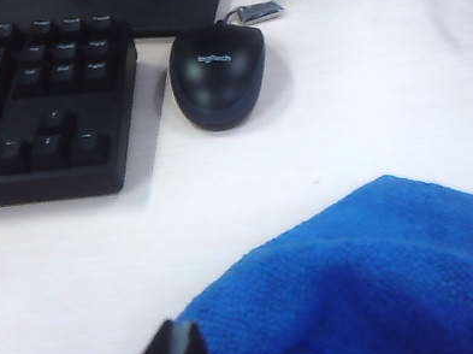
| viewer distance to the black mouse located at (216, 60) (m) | 0.33 |
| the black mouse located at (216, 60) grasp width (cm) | 6 |
